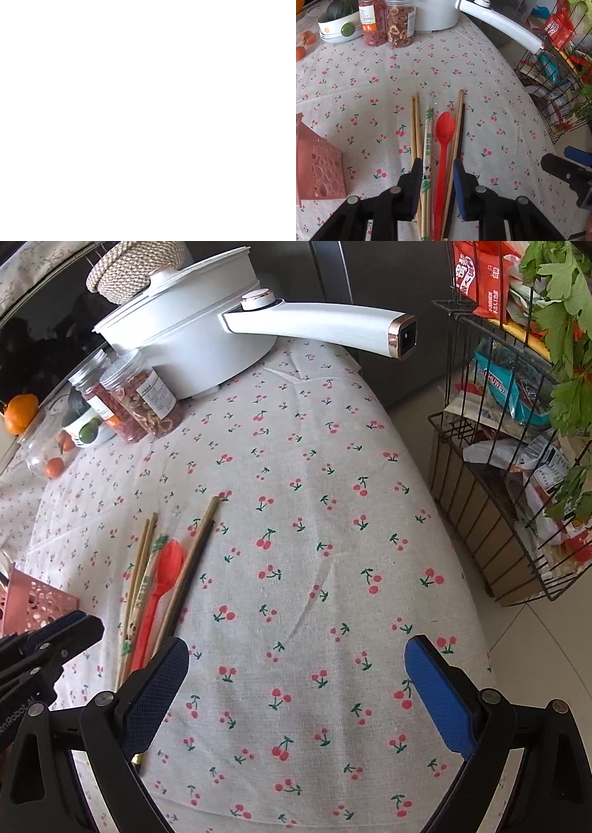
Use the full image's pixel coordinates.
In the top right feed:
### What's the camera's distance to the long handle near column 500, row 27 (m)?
approx. 0.239 m

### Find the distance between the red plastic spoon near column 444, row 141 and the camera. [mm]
approx. 189 mm

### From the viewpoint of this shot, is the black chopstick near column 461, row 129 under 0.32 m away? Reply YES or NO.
YES

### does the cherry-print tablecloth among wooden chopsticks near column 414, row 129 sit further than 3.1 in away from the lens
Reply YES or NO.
YES

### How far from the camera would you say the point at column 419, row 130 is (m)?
approx. 0.190 m

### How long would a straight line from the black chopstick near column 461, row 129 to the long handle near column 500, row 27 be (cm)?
approx. 23.4 cm

